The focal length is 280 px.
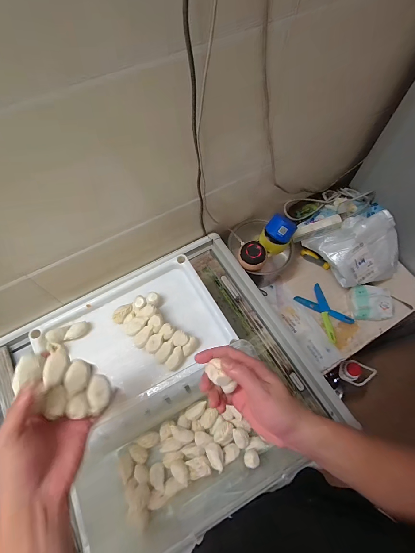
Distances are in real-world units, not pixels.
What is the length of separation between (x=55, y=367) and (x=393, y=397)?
154.2 cm

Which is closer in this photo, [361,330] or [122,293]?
[122,293]

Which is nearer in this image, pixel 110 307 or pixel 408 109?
pixel 110 307

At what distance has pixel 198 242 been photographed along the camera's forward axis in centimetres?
79.5

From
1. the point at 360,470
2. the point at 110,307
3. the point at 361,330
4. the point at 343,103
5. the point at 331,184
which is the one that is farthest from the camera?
the point at 331,184

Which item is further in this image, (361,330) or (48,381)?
(361,330)

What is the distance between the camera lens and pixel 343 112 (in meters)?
0.772

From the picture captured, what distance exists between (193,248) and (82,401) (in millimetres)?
511

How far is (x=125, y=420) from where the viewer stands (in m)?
0.487

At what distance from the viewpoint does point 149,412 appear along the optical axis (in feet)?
1.617

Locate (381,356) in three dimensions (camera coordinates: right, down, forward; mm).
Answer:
(883, 407, 1396)

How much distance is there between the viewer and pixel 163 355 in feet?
1.867

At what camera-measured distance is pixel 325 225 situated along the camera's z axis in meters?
0.840

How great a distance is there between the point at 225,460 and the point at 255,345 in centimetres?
25.5

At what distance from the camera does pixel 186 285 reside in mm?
651

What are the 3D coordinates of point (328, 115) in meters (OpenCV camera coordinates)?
(0.337, -0.447, 0.766)

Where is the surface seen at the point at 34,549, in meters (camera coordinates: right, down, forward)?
(-0.170, 0.269, 0.272)

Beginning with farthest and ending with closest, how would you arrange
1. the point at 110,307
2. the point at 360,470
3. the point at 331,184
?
the point at 331,184, the point at 110,307, the point at 360,470

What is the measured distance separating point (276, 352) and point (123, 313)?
1.238 ft

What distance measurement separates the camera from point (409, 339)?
5.371ft

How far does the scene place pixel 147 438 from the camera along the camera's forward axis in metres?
0.583

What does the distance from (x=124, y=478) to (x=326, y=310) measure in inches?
27.23

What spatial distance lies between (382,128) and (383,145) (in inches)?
2.07
